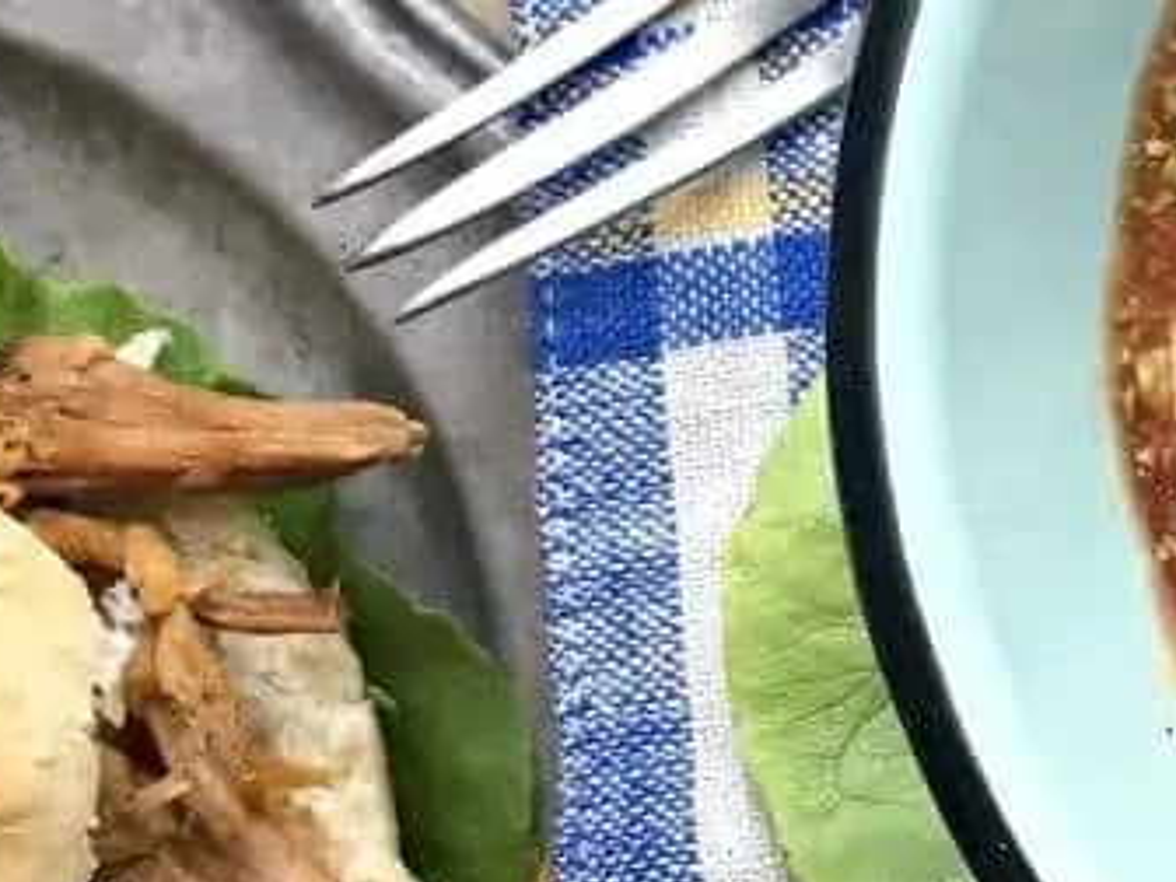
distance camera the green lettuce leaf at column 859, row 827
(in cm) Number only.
45.1
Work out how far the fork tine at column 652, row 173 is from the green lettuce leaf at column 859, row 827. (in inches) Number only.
2.2
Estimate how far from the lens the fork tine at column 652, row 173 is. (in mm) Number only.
458
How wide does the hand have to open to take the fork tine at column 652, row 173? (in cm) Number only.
0.3
